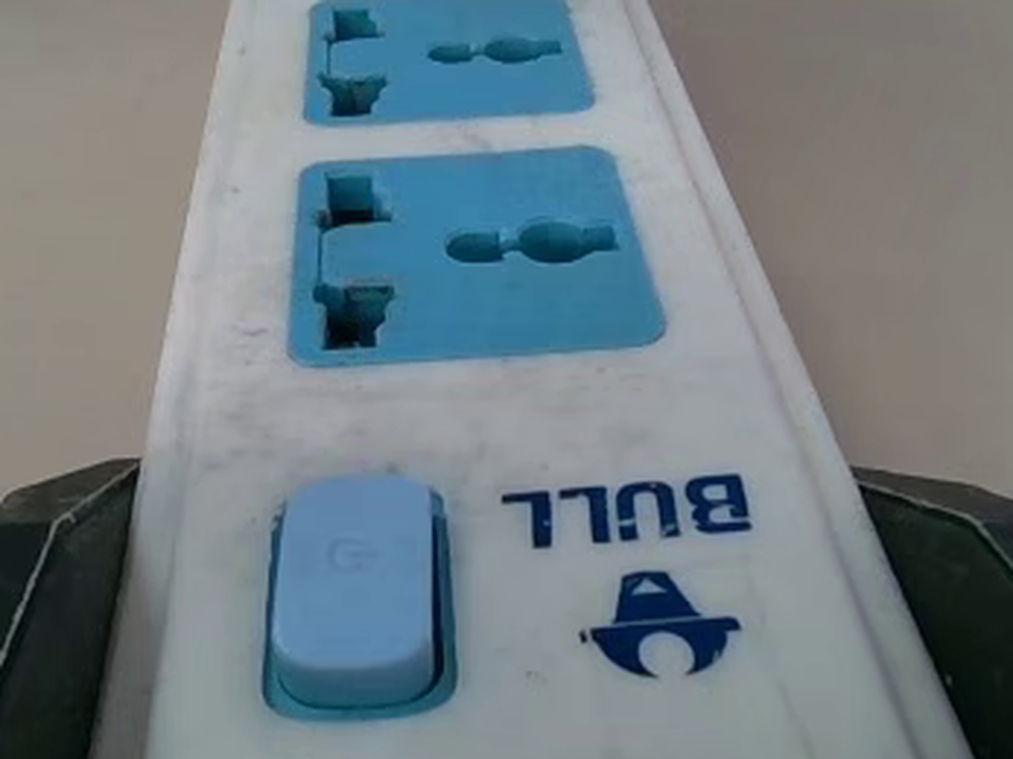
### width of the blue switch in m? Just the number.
0.011

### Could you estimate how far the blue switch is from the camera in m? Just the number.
0.071

